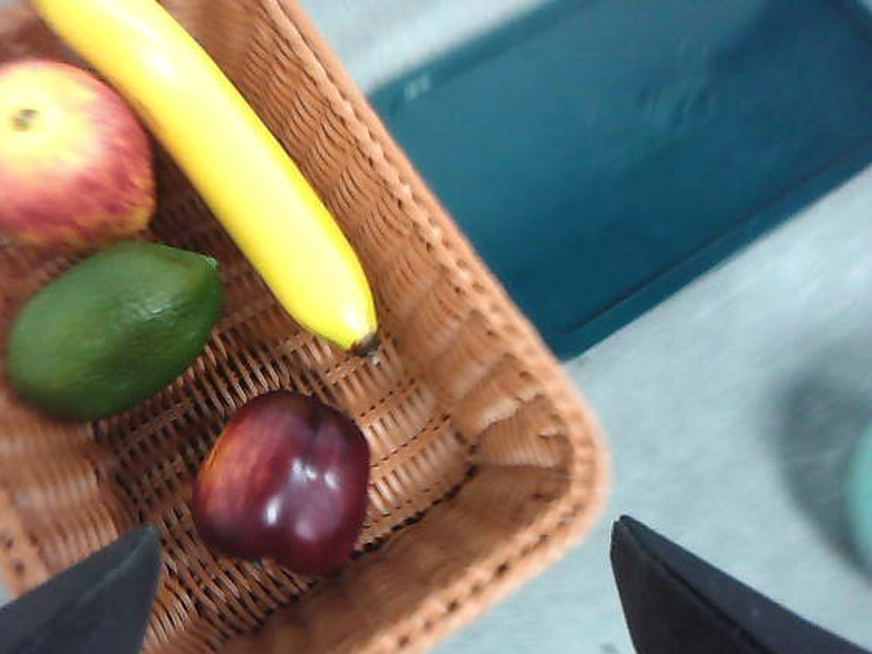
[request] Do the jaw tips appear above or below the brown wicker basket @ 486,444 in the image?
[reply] below
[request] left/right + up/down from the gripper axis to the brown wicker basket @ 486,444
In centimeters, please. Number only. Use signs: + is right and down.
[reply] [+3.9, +5.8]
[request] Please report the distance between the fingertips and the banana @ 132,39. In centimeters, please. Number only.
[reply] 23.6
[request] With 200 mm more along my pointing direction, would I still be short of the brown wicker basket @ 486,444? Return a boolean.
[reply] false
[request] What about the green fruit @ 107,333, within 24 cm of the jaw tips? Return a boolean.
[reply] true
